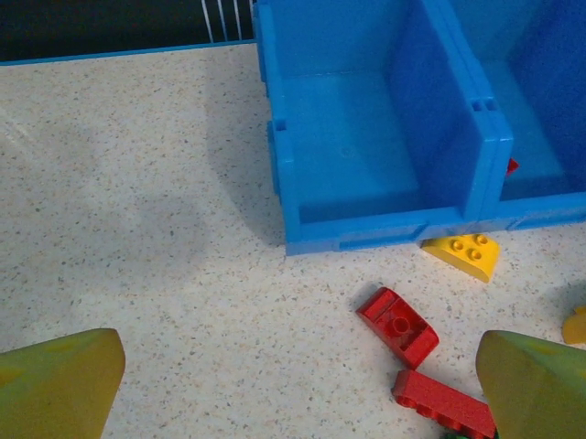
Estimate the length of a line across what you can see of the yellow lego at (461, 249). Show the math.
Actual size ≈ 3.0 cm
Edge pixels: (454, 265), (469, 235)
Size in pixels = sqrt((469 - 454)^2 + (265 - 235)^2) = 34 px
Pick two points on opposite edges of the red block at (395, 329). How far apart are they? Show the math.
Actual size ≈ 3.4 cm
Edge pixels: (384, 341), (414, 311)
Size in pixels = sqrt((414 - 384)^2 + (341 - 311)^2) = 42 px
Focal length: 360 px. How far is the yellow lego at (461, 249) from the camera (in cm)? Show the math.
Distance = focal length * actual size / size in pixels = 360 * 3.0 / 34 = 31.8 cm
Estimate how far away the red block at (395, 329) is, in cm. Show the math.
Distance = focal length * actual size / size in pixels = 360 * 3.4 / 42 = 29.1 cm
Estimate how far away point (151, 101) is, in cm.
40.1
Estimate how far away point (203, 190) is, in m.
0.352
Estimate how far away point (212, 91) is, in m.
0.407
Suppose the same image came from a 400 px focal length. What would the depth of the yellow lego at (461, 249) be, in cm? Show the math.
Distance = focal length * actual size / size in pixels = 400 * 3.0 / 34 = 35.3 cm
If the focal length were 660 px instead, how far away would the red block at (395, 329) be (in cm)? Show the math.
Distance = focal length * actual size / size in pixels = 660 * 3.4 / 42 = 53.4 cm
